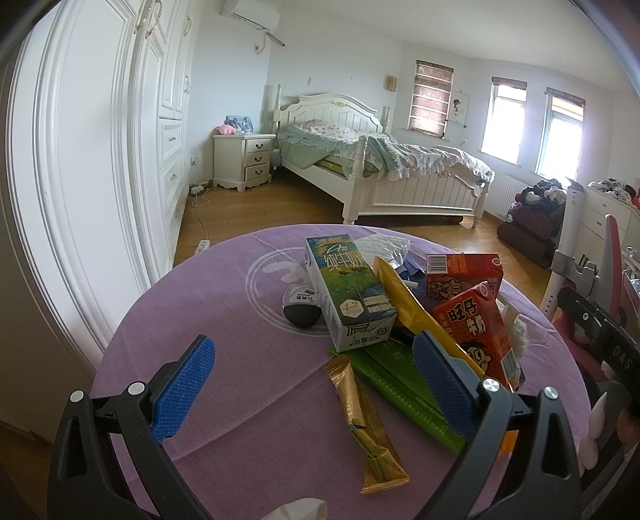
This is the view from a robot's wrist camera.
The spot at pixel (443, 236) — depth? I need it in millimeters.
2020 mm
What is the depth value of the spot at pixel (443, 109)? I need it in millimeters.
3166 mm
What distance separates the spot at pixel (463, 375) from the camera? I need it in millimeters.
70 mm
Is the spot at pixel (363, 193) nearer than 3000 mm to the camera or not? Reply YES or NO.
YES
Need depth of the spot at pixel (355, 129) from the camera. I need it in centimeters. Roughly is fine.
333 cm
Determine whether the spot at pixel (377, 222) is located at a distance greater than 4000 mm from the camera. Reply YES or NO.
NO
